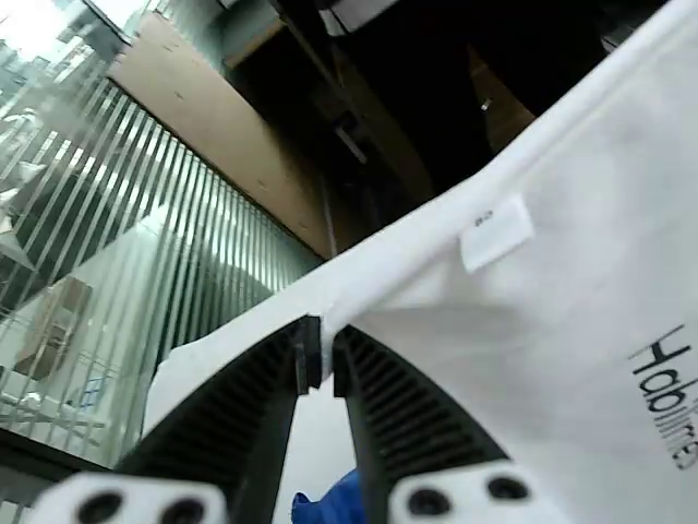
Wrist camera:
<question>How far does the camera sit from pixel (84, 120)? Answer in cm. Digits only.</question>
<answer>125.2</answer>
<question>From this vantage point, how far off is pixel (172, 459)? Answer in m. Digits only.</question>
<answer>0.083</answer>
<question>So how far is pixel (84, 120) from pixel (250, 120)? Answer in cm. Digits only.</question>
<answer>73.8</answer>
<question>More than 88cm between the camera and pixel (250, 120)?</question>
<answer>yes</answer>
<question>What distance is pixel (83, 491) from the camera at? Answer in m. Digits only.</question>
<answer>0.072</answer>
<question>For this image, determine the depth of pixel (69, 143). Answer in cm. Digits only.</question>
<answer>116.4</answer>
